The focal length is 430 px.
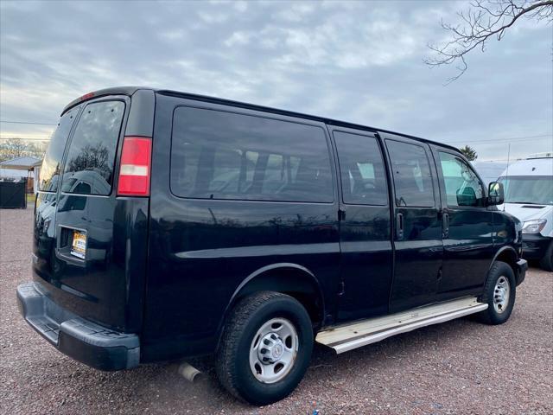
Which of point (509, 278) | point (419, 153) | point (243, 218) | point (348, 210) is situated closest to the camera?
point (243, 218)

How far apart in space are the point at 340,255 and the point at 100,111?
210 cm

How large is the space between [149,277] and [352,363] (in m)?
2.25

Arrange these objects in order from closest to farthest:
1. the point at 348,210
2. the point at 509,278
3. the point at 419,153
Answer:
the point at 348,210, the point at 419,153, the point at 509,278

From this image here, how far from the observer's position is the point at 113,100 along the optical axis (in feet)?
9.48

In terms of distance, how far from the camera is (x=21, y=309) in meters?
3.23

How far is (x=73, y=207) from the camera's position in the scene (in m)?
2.89

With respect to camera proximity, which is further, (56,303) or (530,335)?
(530,335)

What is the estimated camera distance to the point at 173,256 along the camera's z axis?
262cm

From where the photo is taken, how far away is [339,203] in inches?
140

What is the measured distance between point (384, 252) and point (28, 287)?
2.95 meters

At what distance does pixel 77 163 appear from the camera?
305 cm

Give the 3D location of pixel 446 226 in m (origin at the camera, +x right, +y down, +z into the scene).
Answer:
(1.78, 0.20, 4.54)

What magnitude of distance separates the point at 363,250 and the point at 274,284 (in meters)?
0.92

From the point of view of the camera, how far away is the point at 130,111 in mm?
2668

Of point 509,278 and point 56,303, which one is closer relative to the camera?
point 56,303

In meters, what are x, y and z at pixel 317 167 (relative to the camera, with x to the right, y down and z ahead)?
(0.33, -0.33, 3.51)

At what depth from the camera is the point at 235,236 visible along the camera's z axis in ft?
9.48

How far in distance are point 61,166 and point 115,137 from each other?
798 millimetres

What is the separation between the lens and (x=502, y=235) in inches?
211

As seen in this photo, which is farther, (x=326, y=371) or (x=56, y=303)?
(x=326, y=371)

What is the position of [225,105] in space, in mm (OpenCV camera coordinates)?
(-364, -724, 3059)

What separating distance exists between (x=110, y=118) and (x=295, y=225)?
58.4 inches
